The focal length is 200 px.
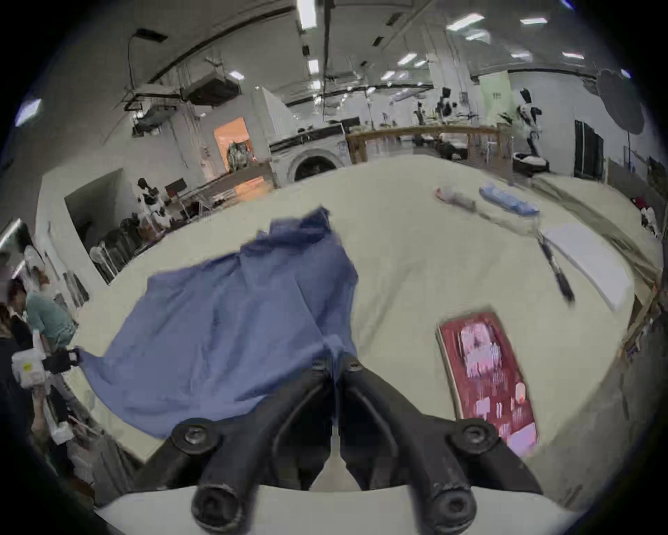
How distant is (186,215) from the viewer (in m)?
4.39

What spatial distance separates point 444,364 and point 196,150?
6986 mm

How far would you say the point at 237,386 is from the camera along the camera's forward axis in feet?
0.48

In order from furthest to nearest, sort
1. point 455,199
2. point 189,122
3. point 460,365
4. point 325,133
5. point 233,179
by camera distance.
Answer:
point 189,122 > point 233,179 > point 325,133 > point 455,199 > point 460,365

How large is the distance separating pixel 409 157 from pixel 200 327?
1149 millimetres

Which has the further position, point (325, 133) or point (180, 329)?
point (325, 133)

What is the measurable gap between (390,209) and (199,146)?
690.7 cm

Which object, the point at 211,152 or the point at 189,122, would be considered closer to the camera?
the point at 189,122

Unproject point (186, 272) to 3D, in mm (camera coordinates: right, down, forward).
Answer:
(-391, 12, 430)

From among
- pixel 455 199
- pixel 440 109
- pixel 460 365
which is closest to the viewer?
pixel 460 365

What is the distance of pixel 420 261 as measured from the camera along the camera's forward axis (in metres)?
0.27

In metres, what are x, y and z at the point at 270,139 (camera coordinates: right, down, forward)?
(-1.978, -3.958, 5.109)

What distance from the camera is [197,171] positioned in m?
4.67

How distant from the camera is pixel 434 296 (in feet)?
0.72

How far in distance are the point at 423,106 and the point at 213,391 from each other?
723.5 centimetres

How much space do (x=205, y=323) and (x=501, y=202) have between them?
0.65m

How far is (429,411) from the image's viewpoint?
5.00 inches

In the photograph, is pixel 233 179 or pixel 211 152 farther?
pixel 211 152

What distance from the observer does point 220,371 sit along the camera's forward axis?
0.627 feet

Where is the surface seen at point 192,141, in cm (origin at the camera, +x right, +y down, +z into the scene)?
(-425.8, -380.3, 415.7)

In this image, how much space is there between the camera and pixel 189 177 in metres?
4.69

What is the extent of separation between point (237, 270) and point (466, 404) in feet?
1.32

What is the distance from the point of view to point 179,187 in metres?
4.13
